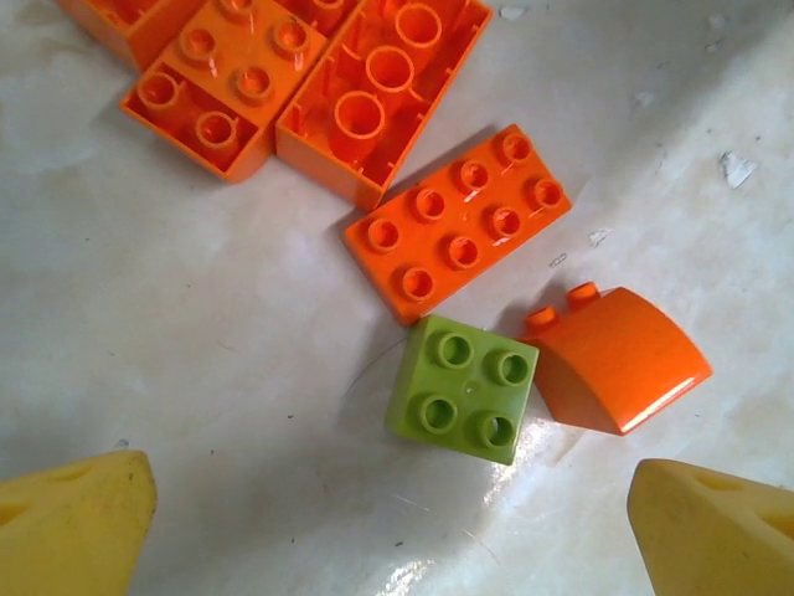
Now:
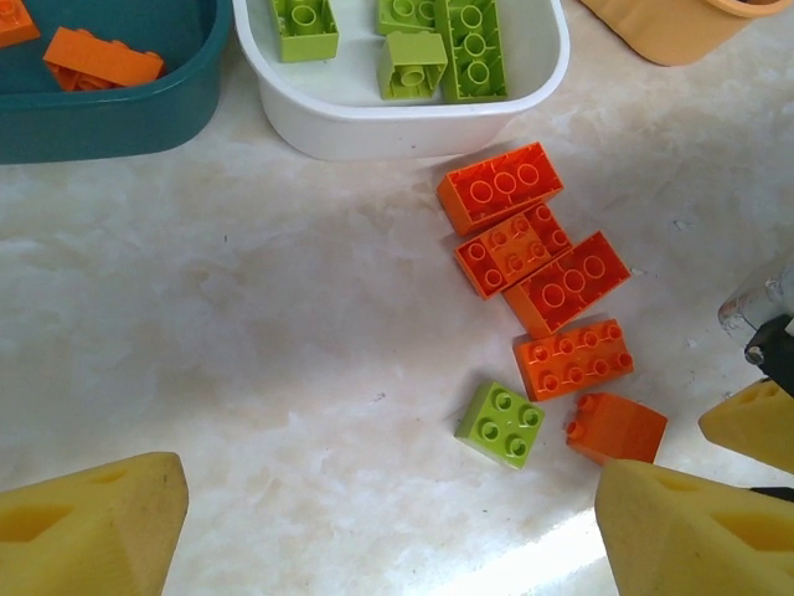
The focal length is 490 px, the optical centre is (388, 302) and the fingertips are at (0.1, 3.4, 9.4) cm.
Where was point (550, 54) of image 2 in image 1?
out of view
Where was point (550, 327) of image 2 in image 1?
[374, 178]
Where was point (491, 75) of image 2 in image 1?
out of view
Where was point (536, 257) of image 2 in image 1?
[293, 51]
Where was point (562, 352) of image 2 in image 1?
[427, 217]
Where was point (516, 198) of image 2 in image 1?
out of view
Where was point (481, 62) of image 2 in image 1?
out of view
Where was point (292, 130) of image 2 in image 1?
out of view
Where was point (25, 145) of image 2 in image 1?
out of view
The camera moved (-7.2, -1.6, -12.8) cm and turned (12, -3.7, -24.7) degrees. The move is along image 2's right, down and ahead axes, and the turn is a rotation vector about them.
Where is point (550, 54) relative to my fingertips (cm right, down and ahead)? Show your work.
In image 1: out of view, so can't triangulate
Depth ≈ 25.1 cm
Right of the camera ≈ 8.4 cm
Down from the camera ≈ -12.9 cm
Offset = (right, down, depth) − fingertips = (8.4, -12.9, 25.1) − (0.1, 3.4, 9.4) = (8.3, -16.3, 15.7) cm
Would the fingertips close on that exact spot? no
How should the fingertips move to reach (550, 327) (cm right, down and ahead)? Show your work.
In image 1: (374, 178)
Lens distortion: small
Corrected for the turn = (374, 178) rotated by (-12, 3.7, 24.7) degrees = (435, 292)
Shift in x = 435 − 550 = -115 px
Pixels from centre = 435 − 388 = 47 px
Depth = (focal length × move right − pixels from centre × move ahead) / shift = (490 × (-7.2) − 47 × (-12.8)) / (-115) = (-3528 − (-601.6)) / (-115) = -2926.4 / (-115) = 25.4 cm
Right of the camera = (x − centre x) × depth / focal length = (550 − 388) × 25.4 / 490 = 8.4 cm
Down from the camera = (y − centre y) × depth / focal length = (327 − 302) × 25.4 / 490 = 1.3 cm
Offset = (right, down, depth) − fingertips = (8.4, 1.3, 25.4) − (0.1, 3.4, 9.4) = (8.3, -2.1, 16.0) cm
Would the fingertips close on that exact spot? no
